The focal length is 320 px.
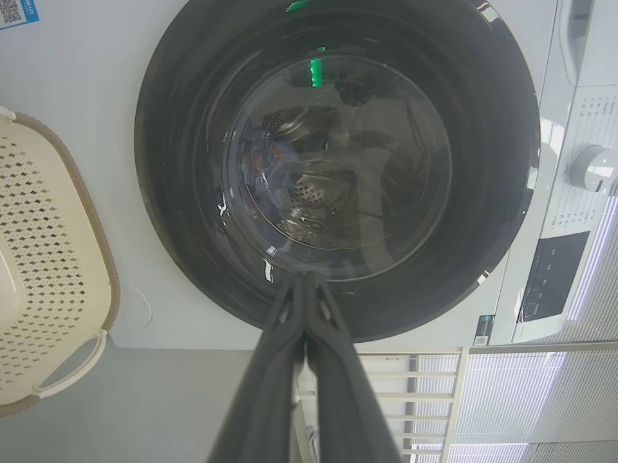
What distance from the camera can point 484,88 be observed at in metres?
0.309

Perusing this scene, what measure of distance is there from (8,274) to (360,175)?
0.501 m

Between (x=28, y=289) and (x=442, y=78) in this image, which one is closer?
(x=442, y=78)

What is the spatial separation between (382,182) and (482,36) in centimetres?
18.8

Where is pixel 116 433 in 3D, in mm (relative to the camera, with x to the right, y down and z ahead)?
(-367, 388, 592)

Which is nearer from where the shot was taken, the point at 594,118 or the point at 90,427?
the point at 594,118

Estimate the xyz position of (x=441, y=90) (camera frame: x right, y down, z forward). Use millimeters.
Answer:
(145, -155, 333)

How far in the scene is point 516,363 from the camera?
137.8 cm

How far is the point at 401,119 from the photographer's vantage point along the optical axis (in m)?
0.369

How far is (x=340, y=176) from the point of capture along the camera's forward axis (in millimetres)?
413

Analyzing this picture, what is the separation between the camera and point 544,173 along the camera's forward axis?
0.363 metres

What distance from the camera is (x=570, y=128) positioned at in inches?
13.35

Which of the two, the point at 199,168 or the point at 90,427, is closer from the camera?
the point at 199,168

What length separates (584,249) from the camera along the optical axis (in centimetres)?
41.1

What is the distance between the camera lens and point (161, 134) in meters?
0.357

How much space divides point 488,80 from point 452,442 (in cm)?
200.4

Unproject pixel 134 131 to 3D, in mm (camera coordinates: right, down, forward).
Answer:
(-201, -116, 357)

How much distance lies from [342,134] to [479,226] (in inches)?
7.95

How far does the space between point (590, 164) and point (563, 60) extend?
12.4 cm

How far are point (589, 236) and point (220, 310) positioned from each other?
54.5cm

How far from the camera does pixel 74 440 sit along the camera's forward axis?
1.638 feet
